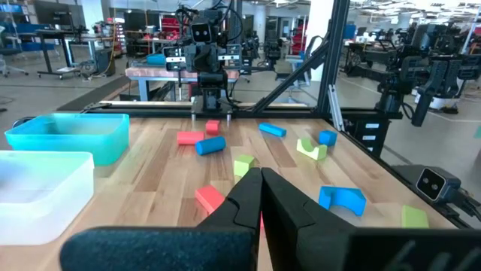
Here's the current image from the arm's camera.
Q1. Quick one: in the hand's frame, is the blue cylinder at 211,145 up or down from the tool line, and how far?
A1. 13.8 cm down

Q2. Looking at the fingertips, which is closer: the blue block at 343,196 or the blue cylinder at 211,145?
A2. the blue block

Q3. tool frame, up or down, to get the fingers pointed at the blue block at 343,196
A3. down

